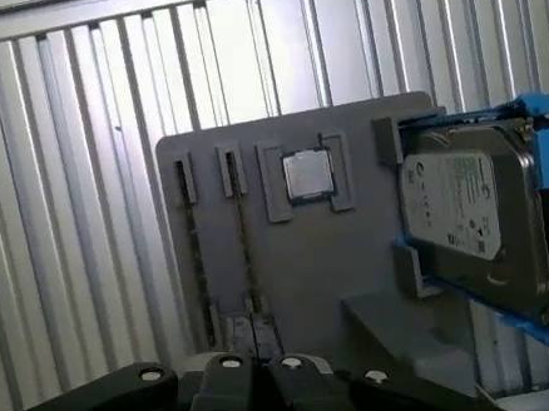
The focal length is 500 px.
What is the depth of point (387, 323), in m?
0.30
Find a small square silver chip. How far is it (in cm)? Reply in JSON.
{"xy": [308, 173], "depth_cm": 35.2}
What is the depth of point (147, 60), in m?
0.36
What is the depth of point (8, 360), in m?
0.38
